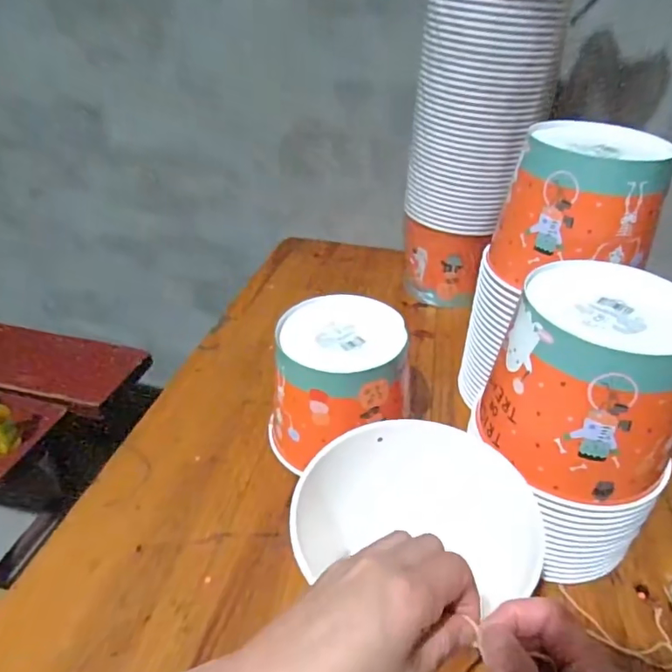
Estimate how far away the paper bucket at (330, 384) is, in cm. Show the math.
Edge pixels: (303, 300), (302, 472)
Physical size ~ 18.3 cm
Size in pixels = sqrt((303 - 302)**2 + (472 - 300)**2) = 172 px
Focal length ~ 510 px
Depth = focal length * physical size / size in pixels = 510 * 18.3 / 172 = 54.3 cm
